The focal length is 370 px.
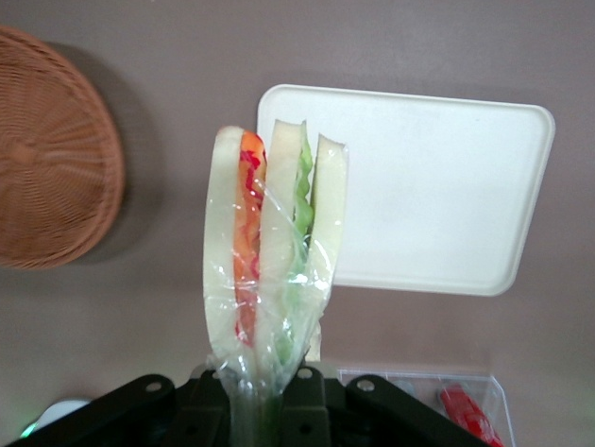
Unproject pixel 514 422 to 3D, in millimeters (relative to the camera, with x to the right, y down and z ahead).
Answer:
(365, 335, 606)

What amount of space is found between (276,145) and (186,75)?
38.3 cm

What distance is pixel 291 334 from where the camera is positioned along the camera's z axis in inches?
4.31

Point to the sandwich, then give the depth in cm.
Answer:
[274, 247], 11.7 cm

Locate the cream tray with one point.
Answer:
[429, 195]

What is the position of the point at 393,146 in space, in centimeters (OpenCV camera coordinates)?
(12.5, -10.0, 47.9)

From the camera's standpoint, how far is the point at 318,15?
439mm

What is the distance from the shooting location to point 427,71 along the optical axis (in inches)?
17.87

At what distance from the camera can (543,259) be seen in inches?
20.50

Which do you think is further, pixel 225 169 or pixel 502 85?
pixel 502 85

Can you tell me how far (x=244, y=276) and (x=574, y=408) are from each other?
73.2 cm

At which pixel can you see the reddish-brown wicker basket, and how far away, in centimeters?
[52,199], 49.6 centimeters

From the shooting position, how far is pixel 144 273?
54.0 cm

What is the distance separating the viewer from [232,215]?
120mm

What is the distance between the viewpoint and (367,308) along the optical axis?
1.799 feet

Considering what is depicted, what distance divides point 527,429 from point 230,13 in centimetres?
77.9

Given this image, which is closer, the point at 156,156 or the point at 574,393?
the point at 156,156

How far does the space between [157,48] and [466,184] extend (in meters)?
0.434

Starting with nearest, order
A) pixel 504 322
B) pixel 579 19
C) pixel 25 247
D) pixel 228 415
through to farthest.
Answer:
pixel 228 415
pixel 579 19
pixel 25 247
pixel 504 322

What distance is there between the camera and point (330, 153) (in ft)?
0.442
